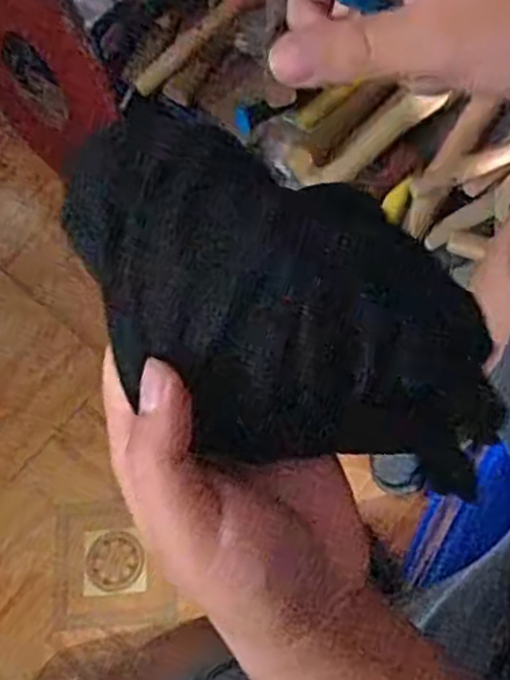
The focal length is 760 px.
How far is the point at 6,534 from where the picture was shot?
44.82 inches

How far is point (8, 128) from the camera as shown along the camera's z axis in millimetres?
1380

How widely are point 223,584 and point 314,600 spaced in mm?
44

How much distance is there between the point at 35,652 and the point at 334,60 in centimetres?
103.4

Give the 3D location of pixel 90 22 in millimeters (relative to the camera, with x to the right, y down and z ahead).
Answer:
(-207, -403, 1004)

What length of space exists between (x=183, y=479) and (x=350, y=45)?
0.541 ft

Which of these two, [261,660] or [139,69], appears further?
[139,69]

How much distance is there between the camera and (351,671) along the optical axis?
279 millimetres

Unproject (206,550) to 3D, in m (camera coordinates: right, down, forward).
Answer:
(-0.015, 0.069, 0.251)

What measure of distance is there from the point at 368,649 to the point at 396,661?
0.016m

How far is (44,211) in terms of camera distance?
136.5 centimetres

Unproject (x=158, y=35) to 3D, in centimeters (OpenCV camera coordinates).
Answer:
(-12.9, -41.2, 106.1)

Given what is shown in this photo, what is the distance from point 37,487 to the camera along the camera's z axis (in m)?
1.170

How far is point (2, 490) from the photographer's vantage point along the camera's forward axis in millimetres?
1157

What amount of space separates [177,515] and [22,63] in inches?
41.78

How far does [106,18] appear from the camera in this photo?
102.1 centimetres

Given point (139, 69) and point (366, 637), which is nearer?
point (366, 637)

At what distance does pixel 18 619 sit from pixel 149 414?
980 mm

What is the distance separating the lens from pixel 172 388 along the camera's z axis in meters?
0.253

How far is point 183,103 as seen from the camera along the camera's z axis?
1.108m
